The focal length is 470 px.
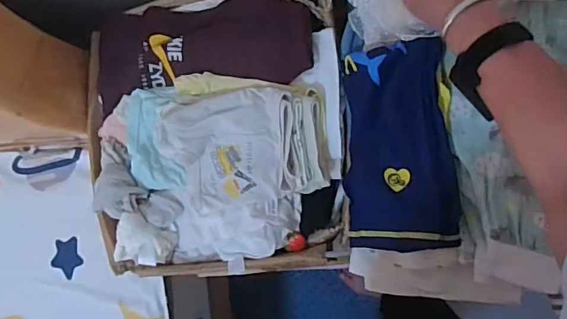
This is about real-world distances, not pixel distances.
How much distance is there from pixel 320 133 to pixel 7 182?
72.3cm

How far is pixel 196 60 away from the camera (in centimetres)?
63.7

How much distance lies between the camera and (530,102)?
391 mm

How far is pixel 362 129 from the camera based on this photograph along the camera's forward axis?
57.7 cm

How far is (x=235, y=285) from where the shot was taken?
65.39 inches

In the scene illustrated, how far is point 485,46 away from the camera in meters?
0.423

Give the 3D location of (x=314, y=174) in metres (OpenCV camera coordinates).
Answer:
(0.039, 0.018, 0.592)

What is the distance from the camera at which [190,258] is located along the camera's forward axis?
662mm

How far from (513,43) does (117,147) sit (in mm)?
510

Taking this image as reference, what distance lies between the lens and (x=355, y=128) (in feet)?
1.915

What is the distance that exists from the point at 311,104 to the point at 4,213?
73.9cm

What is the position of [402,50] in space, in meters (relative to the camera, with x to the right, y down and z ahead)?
(0.139, -0.127, 0.550)

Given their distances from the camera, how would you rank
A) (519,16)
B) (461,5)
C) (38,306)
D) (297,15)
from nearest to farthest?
(461,5) < (519,16) < (297,15) < (38,306)

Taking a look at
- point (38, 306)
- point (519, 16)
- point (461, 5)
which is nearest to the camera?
point (461, 5)

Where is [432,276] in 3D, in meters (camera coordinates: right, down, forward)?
(0.191, 0.150, 0.602)

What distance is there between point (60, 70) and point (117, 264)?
0.280m

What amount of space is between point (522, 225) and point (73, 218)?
0.780 m

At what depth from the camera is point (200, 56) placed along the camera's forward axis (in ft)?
2.092

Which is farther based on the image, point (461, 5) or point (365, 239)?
point (365, 239)

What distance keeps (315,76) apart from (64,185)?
59.1 cm

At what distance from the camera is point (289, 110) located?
22.64 inches

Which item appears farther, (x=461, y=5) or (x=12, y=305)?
(x=12, y=305)

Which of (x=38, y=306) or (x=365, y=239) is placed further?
(x=38, y=306)
